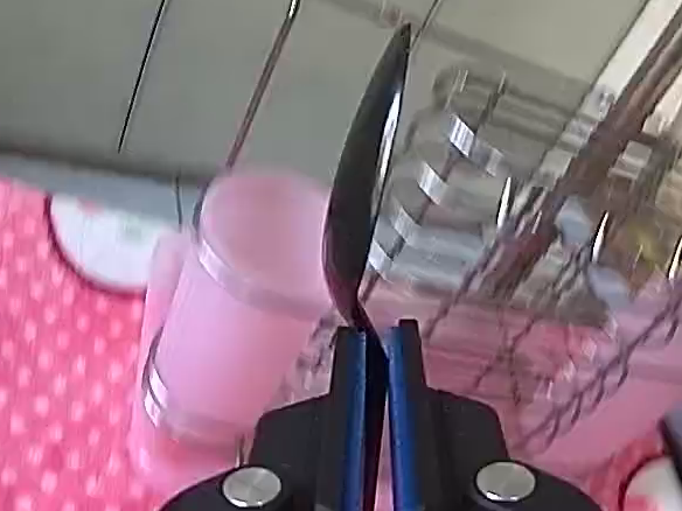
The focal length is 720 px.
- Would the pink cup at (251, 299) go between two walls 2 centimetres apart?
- nope
